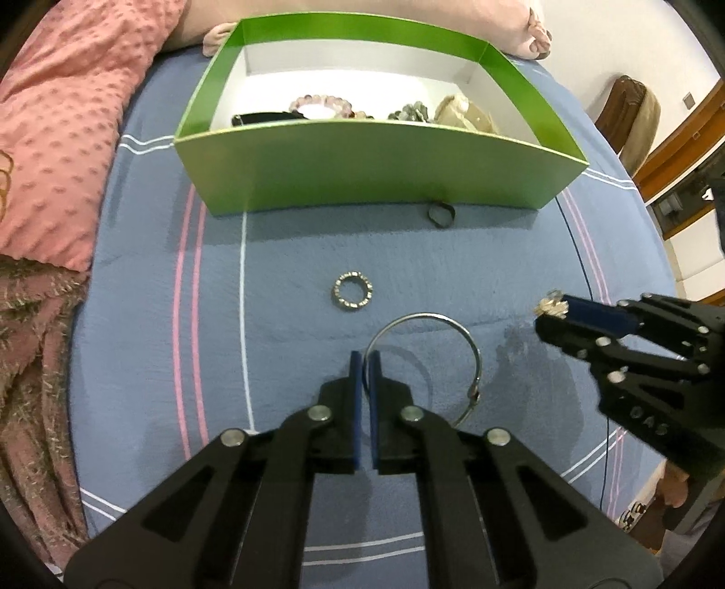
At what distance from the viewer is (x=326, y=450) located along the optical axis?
0.215 feet

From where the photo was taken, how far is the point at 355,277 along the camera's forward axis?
0.168 metres

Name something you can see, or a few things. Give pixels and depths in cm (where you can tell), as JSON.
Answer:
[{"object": "pink dotted blanket", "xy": [54, 135]}, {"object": "green box", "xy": [362, 172], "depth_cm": 15.2}, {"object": "dark ring", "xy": [441, 214]}, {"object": "thin silver bangle", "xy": [474, 390]}, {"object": "studded ring", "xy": [354, 297]}, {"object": "bead bracelet", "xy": [321, 102]}]

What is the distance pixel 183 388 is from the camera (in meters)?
0.132

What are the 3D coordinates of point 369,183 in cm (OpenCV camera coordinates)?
(0.4, -6.5, 16.4)

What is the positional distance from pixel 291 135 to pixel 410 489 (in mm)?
203

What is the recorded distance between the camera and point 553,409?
0.528 feet

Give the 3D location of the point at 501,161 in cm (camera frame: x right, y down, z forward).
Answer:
(8.9, -8.2, 14.9)

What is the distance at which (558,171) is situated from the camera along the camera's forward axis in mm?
158

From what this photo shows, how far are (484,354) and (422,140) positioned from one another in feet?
0.444

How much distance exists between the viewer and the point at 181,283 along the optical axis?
5.91 inches

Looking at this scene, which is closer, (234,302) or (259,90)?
(234,302)

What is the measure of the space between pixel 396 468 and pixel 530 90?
30.8 centimetres

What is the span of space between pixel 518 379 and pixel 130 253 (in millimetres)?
289

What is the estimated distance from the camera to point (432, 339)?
0.539 ft

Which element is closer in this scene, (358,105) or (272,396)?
(272,396)

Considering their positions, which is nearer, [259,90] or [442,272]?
[442,272]

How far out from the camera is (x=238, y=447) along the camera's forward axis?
59 mm
